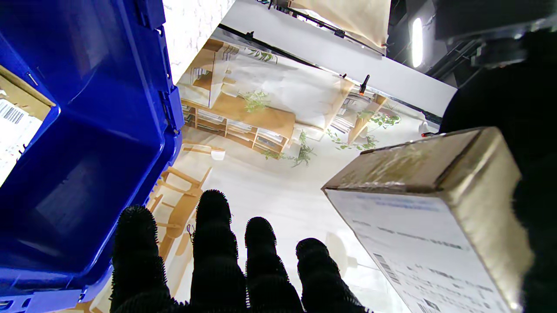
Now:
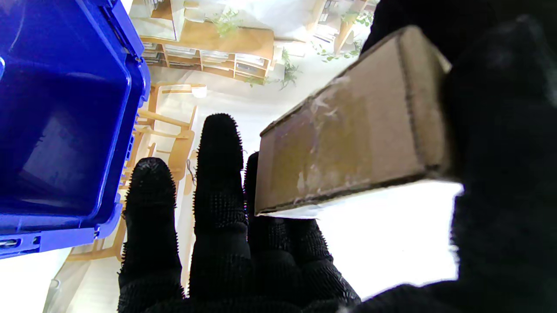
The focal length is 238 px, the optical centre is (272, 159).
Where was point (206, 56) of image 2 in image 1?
[231, 125]
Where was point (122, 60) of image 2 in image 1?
[162, 129]
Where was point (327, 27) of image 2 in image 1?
[344, 120]
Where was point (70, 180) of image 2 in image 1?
[76, 231]
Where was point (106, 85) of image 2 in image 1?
[141, 146]
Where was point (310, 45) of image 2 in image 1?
[326, 132]
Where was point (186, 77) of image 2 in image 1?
[208, 139]
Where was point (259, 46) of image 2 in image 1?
[280, 125]
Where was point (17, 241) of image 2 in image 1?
[9, 302]
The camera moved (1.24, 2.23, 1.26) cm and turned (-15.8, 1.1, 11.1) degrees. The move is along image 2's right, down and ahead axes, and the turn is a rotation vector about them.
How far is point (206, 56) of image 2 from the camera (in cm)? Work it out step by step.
Same point in image 1: (231, 125)
Lens distortion: small
Corrected for the turn = (231, 125) rotated by (15.8, -1.1, -11.1) degrees = (210, 64)
Parallax in y = 64 - 56 = 8 px, too small to triangulate
Depth by eye ≈ 85.7 cm
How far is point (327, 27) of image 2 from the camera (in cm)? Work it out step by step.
Same point in image 1: (344, 120)
Lens distortion: small
Corrected for the turn = (344, 120) rotated by (15.8, -1.1, -11.1) degrees = (329, 34)
Parallax in y = 34 - 27 = 7 px, too small to triangulate
Depth by eye ≈ 96.7 cm
